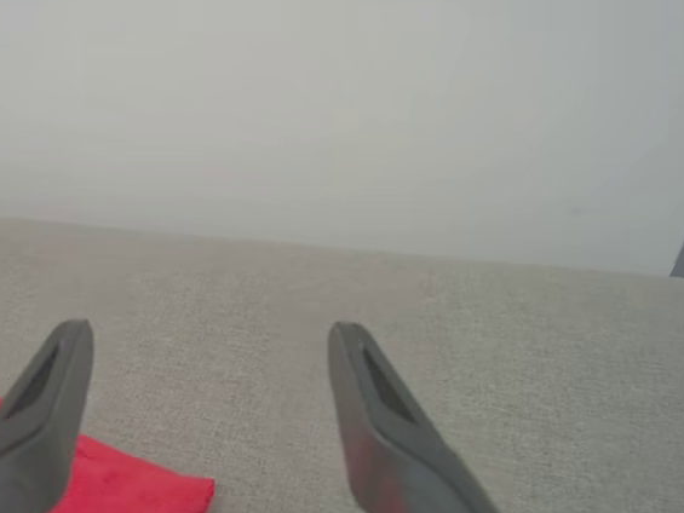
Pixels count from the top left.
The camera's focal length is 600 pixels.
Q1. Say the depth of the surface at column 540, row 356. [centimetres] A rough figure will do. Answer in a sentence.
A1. The depth is 36 cm.

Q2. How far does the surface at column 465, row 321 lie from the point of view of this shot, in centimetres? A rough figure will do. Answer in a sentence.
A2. Its depth is about 38 cm.

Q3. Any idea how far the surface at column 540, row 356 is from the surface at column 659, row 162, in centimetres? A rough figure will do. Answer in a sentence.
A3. It comes to 28 cm.

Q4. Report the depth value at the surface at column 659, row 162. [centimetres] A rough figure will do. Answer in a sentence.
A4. The depth is 56 cm.

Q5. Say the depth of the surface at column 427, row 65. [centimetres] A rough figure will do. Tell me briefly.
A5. Roughly 53 cm.

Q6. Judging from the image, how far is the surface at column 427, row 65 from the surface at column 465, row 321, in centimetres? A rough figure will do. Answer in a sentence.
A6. That's roughly 25 cm.

